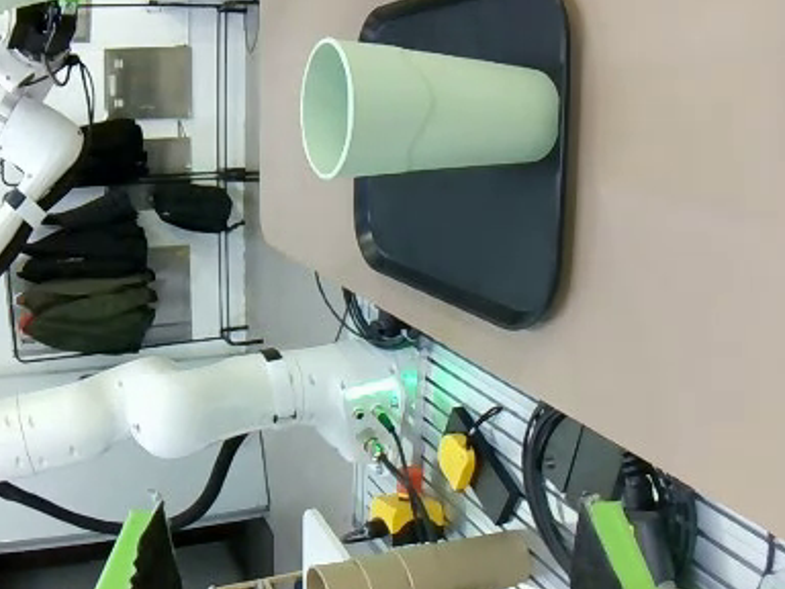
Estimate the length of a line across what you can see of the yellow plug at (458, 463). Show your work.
True size ~ 6.5 cm
Edges: (445, 436), (469, 483)
Apparent size = sqrt((469 - 445)**2 + (483 - 436)**2) = 53 px
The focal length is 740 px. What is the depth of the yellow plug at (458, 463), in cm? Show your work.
Distance = focal length * true size / apparent size = 740 * 6.5 / 53 = 90.8 cm
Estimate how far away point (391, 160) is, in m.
0.435
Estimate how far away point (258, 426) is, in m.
1.004
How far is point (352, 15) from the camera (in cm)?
76.9
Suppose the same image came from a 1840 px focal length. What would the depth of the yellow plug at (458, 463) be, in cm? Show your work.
Distance = focal length * true size / apparent size = 1840 * 6.5 / 53 = 225.7 cm
